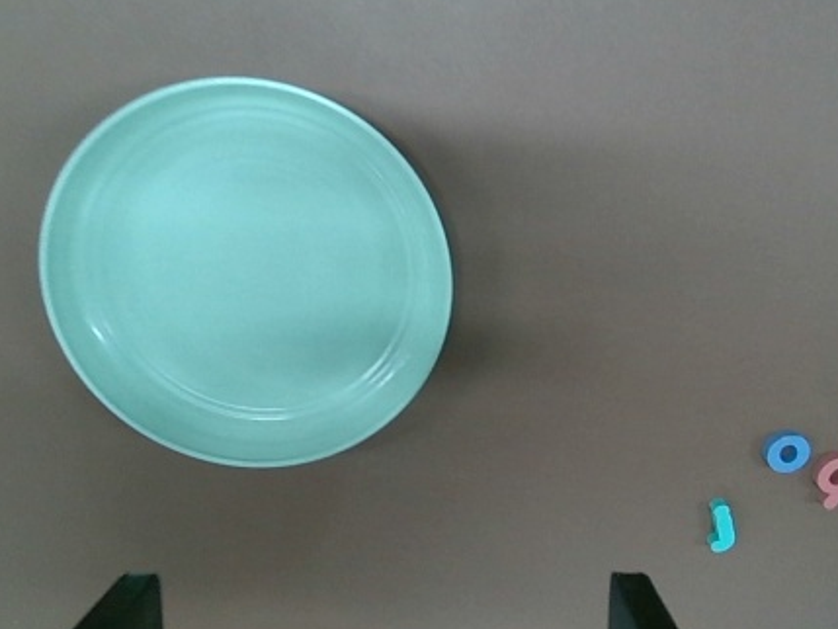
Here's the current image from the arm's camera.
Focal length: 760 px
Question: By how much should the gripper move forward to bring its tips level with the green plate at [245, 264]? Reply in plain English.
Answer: Along where the gripper points, the separation between its tips and the green plate at [245, 264] is 228mm.

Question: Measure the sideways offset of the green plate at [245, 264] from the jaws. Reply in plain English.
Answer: The off-center distance of the green plate at [245, 264] from the gripper centerline is 87mm to the left.

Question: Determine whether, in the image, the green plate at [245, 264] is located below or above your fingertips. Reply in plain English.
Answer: In the image, the green plate at [245, 264] is above the fingertips.

